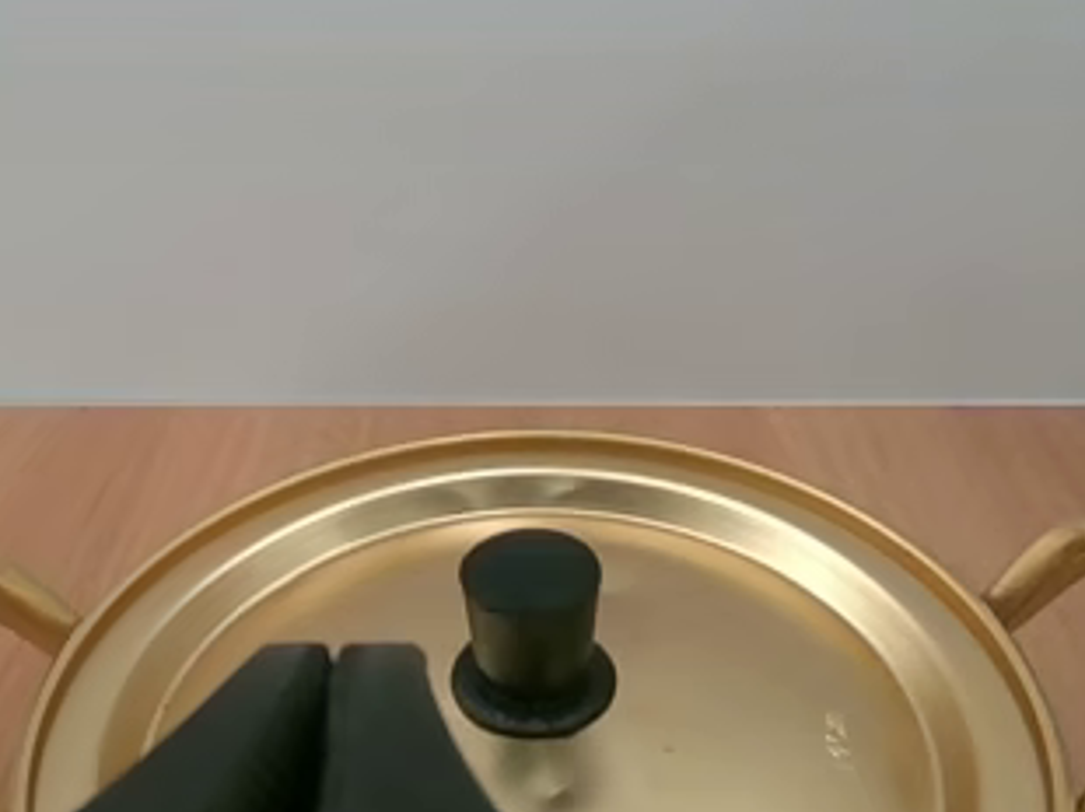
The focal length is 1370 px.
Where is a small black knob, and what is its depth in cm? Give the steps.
Position in the image: (537, 677)
Opposite edges: (533, 530), (533, 736)
Size in the image = 736 − 530 = 206 px
Actual size ≈ 3.3 cm
Distance = focal length × actual size / size in the image = 1370 × 3.3 / 206 = 21.9 cm
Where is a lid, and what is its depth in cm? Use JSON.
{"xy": [817, 796], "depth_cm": 21.2}
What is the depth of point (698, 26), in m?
0.383
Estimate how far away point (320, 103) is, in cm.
40.0
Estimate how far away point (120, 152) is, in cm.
41.1
